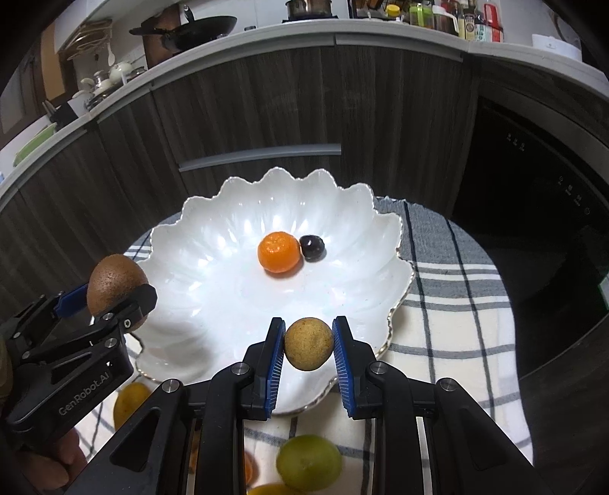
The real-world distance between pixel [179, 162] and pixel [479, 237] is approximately 1039mm.
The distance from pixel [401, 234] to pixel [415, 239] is 106mm.
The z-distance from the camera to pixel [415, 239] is 283mm.
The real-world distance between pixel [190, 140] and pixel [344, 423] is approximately 840mm.
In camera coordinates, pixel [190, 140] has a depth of 639mm.
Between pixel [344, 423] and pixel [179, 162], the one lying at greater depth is pixel [179, 162].
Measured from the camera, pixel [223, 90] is 513mm away.
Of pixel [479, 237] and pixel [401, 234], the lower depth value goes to pixel [401, 234].
